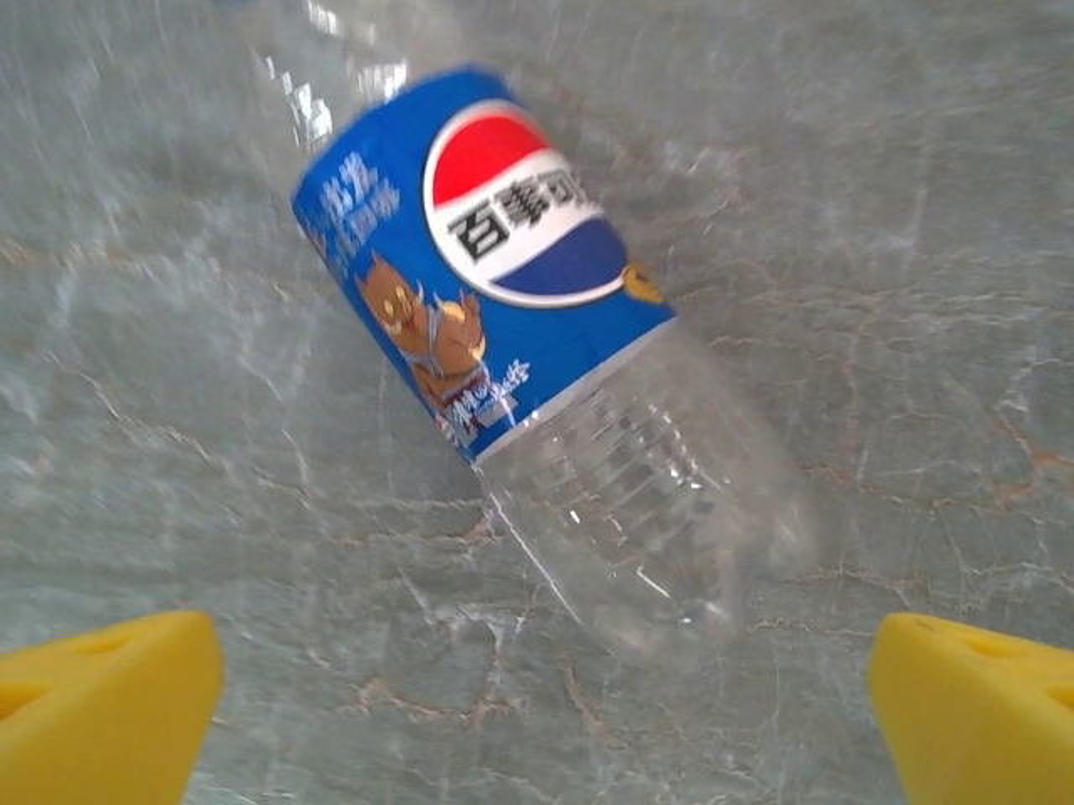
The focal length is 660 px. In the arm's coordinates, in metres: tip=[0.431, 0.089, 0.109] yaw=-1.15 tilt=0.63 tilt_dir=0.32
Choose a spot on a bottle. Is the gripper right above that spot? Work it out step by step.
Bottle: at (621, 453)
Spot straight below the gripper: (519, 580)
Error right in the picture: about 0.019 m
Error up in the picture: about 0.031 m
Picture right, in the arm's axes = (cos(yaw), sin(yaw)) = (cos(-1.15), sin(-1.15)) = (0.408, -0.913)
Picture up, in the arm's axes = (-sin(yaw), cos(yaw)) = (0.913, 0.408)
Move = error right * picture right + error up * picture up = 0.019 * (0.408, -0.913) + 0.031 * (0.913, 0.408) = (0.036, -0.005) m
Target = tip + move = (0.431, 0.089) + (0.036, -0.005) = (0.467, 0.084) m
Length of the move = sqrt(0.036^2 + (-0.005)^2) = 0.036 m
Lined up (within 0.02 m)? 0.036 >= 0.02, so no
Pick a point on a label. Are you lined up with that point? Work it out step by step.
Label: at (464, 238)
Spot straight below the gripper: (519, 580)
Error right in the picture: about -0.015 m
Error up in the picture: about 0.076 m
Picture right, in the arm's axes = (cos(yaw), sin(yaw)) = (cos(-1.15), sin(-1.15)) = (0.408, -0.913)
Picture up, in the arm's axes = (-sin(yaw), cos(yaw)) = (0.913, 0.408)
Move = error right * picture right + error up * picture up = -0.015 * (0.408, -0.913) + 0.076 * (0.913, 0.408) = (0.063, 0.045) m
Target = tip + move = (0.431, 0.089) + (0.063, 0.045) = (0.494, 0.134) m
Length of the move = sqrt(0.063^2 + 0.045^2) = 0.077 m
Lined up (within 0.02 m)? 0.077 >= 0.02, so no
